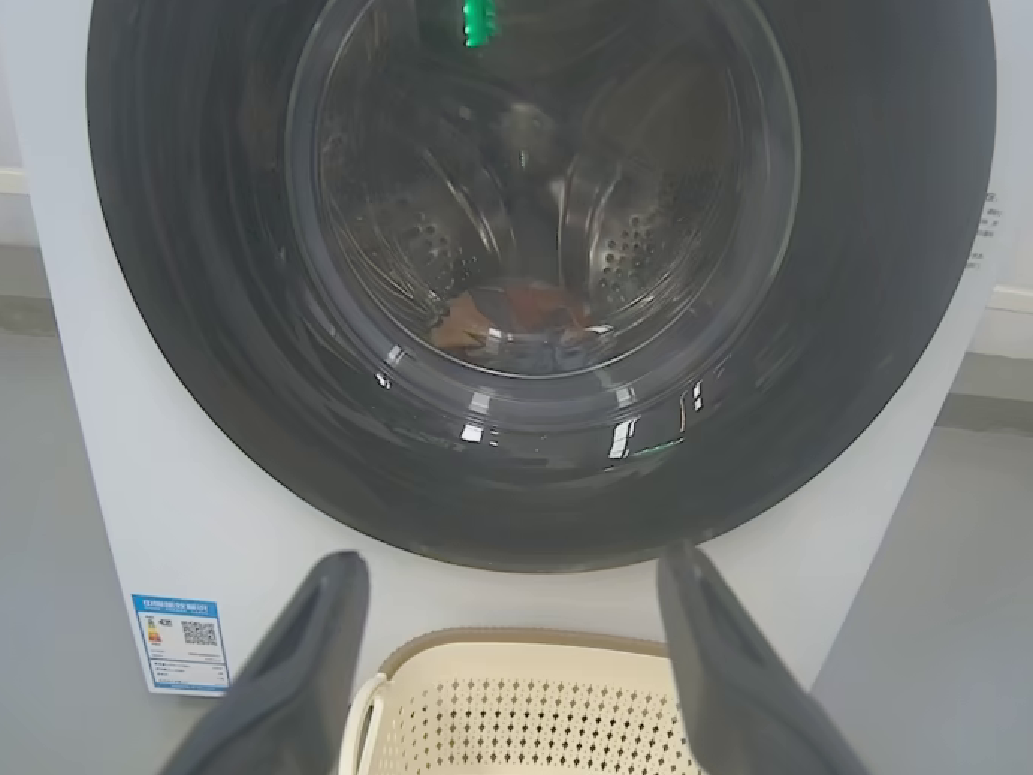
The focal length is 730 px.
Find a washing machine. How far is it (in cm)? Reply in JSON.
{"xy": [523, 195], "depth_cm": 44.6}
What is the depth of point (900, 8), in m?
0.342
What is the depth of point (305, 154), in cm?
41.3
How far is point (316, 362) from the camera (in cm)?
44.5
